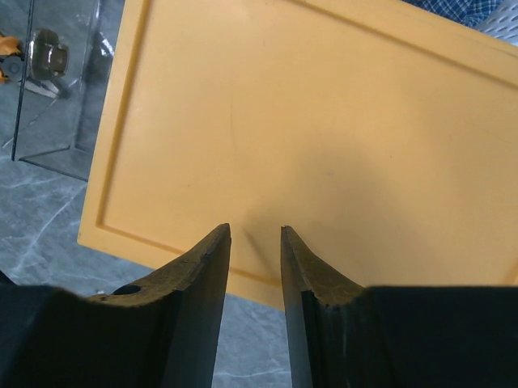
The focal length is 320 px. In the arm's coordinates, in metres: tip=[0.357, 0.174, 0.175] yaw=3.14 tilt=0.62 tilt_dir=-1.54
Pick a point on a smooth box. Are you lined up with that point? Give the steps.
Smooth box: at (307, 121)
Spot straight below the gripper: (256, 220)
Offset right in the image ≈ 0.025 m
Offset up in the image ≈ 0.050 m
Image right, in the arm's axes = (cos(yaw), sin(yaw)) = (cos(3.14), sin(3.14)) = (-1.000, 0.002)
Image up, in the arm's axes = (-sin(yaw), cos(yaw)) = (-0.002, -1.000)
Move = offset right × image right + offset up × image up = 0.025 × (-1.000, 0.002) + 0.050 × (-0.002, -1.000) = (-0.025, -0.050) m
New position = tip + move = (0.357, 0.174) + (-0.025, -0.050) = (0.332, 0.124) m
Length of the move = √((-0.025)² + (-0.050)²) = 0.056 m
Lined up (within 0.02 m)? 0.056 ≥ 0.02, so no
